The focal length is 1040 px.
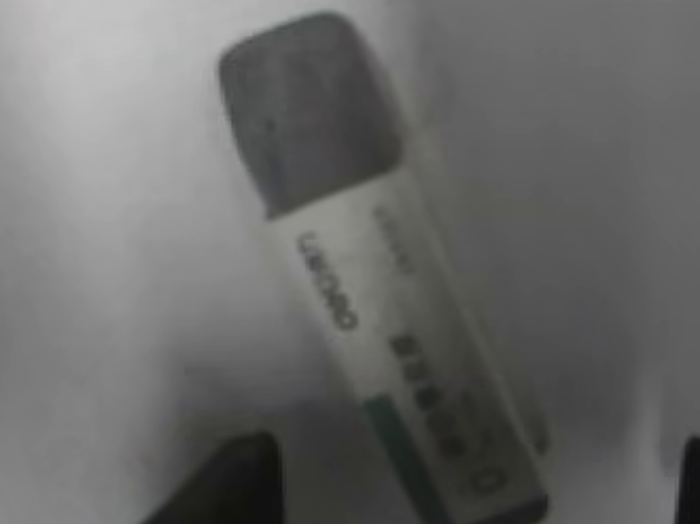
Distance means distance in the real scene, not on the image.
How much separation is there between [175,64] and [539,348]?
0.06 meters

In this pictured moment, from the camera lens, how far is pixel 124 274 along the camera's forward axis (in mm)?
126

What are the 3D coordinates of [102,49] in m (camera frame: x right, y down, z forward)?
(-0.026, -0.023, 0.115)

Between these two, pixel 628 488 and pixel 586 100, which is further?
pixel 628 488

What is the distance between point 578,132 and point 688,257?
0.070 feet

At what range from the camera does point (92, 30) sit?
114 millimetres

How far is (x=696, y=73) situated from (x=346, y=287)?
0.151ft

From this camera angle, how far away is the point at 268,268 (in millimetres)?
125

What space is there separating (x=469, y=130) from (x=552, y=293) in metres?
0.02

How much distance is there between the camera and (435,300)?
0.378ft

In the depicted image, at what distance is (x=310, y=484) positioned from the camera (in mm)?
138

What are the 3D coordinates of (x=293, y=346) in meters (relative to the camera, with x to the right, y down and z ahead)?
(-0.007, 0.010, 0.129)

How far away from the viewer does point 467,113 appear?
0.381ft

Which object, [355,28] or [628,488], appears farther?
[628,488]

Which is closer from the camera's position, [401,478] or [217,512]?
[217,512]

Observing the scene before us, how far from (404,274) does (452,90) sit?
2.1 cm

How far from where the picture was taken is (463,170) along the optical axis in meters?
0.12

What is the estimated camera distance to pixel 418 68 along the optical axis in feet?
0.38

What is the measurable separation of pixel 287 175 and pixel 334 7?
1.9 cm

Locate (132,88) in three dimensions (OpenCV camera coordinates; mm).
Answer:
(-24, -19, 117)

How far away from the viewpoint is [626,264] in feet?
0.40
